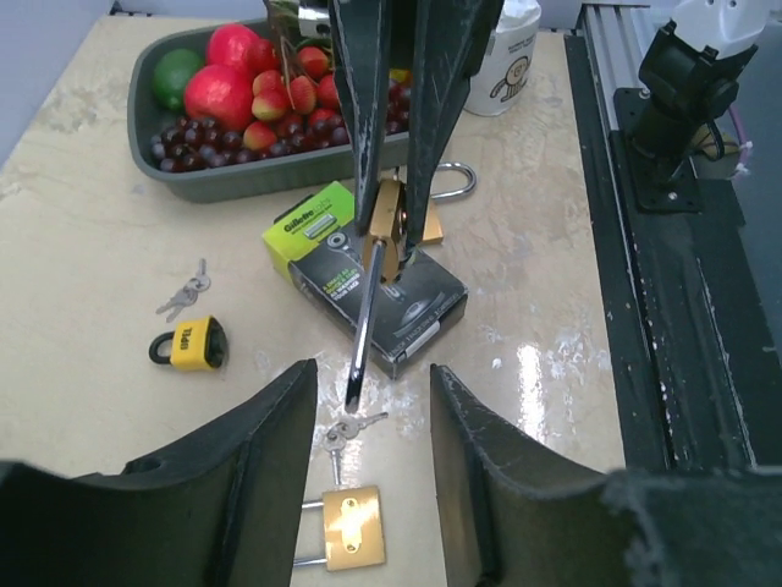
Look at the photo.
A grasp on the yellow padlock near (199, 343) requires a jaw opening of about 4.5 cm.
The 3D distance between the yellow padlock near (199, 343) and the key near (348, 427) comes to 15.4 cm.
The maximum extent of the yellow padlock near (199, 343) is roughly 7.3 cm.
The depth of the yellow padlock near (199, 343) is 42.6 cm.
